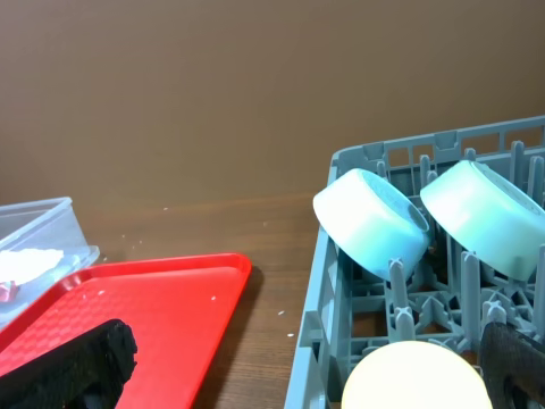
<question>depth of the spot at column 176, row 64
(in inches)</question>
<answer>roughly 24.4 inches</answer>
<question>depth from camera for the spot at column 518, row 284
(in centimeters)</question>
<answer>roughly 30.9 centimeters</answer>
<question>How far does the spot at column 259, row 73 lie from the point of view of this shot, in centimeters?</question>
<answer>roughly 58.6 centimeters</answer>
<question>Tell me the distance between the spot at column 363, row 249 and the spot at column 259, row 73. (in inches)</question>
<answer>roughly 15.3 inches</answer>
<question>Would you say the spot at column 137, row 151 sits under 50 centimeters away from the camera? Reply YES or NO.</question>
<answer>NO</answer>
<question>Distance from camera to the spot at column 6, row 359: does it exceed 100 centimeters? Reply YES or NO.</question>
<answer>NO</answer>
